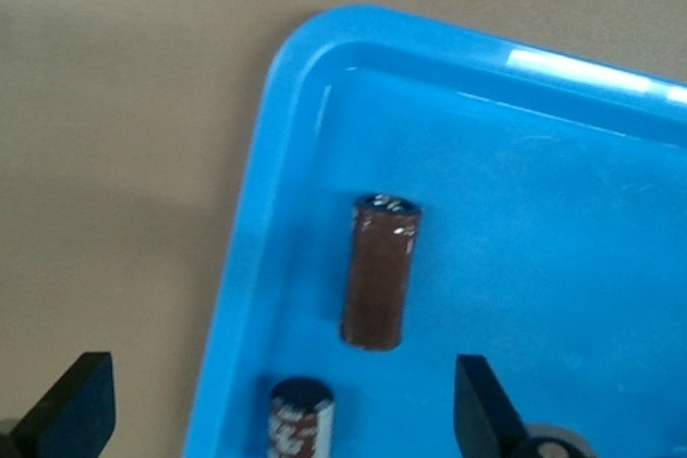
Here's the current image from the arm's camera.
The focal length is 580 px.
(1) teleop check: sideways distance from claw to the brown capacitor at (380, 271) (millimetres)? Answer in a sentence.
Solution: The left/right displacement of the brown capacitor at (380, 271) relative to the tool tip is 35 mm right.
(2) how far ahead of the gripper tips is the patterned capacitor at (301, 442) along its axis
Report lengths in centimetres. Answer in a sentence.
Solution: Depth-wise, along the approach, the patterned capacitor at (301, 442) lies in front of the fingers by 8.0 cm.
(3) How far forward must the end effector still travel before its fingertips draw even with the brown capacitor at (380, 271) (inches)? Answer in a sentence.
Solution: Moving straight along its axis, the tool tip reaches the level of the brown capacitor at (380, 271) after 2.9 in.
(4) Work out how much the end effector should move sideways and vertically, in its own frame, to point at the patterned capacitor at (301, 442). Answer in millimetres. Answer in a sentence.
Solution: The sideways and vertical offset from the gripper's axis to the patterned capacitor at (301, 442) is 2 mm right and 64 mm down.
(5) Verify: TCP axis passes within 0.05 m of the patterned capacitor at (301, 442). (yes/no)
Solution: No.
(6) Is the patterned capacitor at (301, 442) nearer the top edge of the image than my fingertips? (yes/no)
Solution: No.
